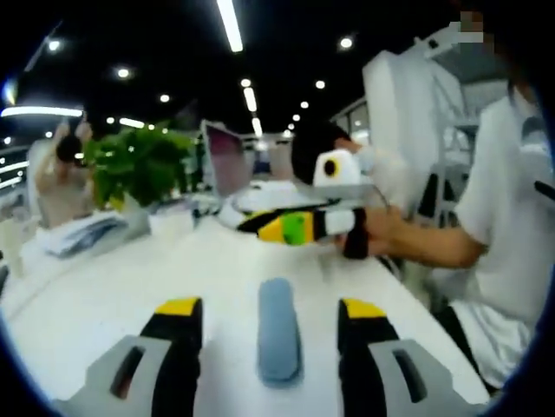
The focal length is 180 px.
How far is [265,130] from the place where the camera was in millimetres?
5319

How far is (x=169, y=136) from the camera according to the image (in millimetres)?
345

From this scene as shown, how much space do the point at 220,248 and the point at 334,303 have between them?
19.9cm

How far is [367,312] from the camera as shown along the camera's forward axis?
0.086 meters

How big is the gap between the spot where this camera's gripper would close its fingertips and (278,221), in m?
0.052

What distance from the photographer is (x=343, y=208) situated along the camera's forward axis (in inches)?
7.39

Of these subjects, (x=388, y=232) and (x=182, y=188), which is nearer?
(x=388, y=232)

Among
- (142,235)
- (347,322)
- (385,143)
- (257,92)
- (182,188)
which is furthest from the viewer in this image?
(257,92)

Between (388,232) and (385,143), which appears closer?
(388,232)

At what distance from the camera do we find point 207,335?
0.119m

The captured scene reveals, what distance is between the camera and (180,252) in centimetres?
26.7

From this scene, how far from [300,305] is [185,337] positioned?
0.390 ft

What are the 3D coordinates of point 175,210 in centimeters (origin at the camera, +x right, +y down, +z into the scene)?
(-20.8, -1.0, 33.7)

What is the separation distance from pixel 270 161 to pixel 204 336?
5.901 m

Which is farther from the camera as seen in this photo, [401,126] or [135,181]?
[401,126]

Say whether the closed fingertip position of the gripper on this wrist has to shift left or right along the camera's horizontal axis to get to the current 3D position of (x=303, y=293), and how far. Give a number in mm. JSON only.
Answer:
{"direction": "right", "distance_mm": 28}

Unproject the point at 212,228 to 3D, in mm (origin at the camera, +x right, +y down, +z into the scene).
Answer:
(-141, 28, 379)

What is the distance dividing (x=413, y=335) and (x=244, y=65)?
3.926 m

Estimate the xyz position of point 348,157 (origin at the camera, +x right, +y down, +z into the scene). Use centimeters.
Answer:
(8.7, -7.1, 20.9)

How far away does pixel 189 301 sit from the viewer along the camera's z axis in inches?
3.70

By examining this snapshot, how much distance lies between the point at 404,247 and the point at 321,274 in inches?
5.08

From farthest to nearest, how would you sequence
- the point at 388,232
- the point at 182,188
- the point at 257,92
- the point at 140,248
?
the point at 257,92 → the point at 182,188 → the point at 140,248 → the point at 388,232

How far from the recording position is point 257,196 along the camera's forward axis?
650 millimetres

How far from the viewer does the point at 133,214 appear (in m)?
0.333

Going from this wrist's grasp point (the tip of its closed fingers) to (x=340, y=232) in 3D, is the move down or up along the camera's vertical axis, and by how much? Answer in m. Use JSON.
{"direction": "up", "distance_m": 0.034}

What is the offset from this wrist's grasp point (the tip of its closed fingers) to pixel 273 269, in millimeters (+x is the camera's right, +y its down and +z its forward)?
(-3, 17, 100)

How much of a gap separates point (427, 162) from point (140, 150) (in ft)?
7.829
